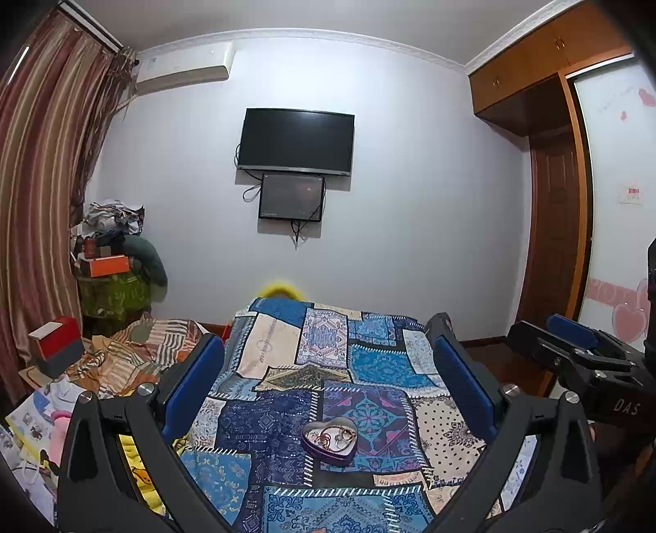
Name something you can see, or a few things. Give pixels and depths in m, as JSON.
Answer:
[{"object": "television", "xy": [295, 141], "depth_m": 1.474}]

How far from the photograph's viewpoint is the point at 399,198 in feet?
5.497

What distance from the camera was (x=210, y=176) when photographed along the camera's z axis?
59.58 inches

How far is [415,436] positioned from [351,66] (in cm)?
214.9

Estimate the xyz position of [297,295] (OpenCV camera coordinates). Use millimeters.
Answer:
(-217, 212, 1702)

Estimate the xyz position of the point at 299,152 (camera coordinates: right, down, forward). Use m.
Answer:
(-0.190, -0.713, 1.489)

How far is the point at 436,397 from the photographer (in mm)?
509

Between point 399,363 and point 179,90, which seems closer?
point 399,363

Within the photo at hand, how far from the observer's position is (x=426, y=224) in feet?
5.662

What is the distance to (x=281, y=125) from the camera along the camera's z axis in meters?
1.446

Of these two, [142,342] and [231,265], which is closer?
[142,342]

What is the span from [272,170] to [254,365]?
1.229 m

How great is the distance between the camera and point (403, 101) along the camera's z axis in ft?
5.137

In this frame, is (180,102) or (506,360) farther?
(506,360)

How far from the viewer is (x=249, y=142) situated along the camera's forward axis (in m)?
1.440

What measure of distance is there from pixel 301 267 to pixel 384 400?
125.8 cm

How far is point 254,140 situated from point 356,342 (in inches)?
53.27

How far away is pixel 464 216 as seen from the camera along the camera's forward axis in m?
1.751
